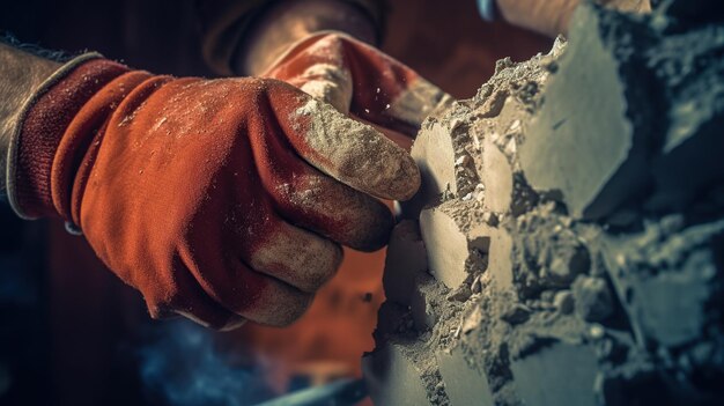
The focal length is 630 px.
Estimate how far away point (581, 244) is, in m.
0.22
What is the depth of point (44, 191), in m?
0.35
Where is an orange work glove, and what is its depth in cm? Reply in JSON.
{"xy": [206, 185], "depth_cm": 29.1}
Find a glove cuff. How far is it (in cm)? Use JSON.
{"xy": [50, 131], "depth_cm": 33.2}
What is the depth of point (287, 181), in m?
0.30
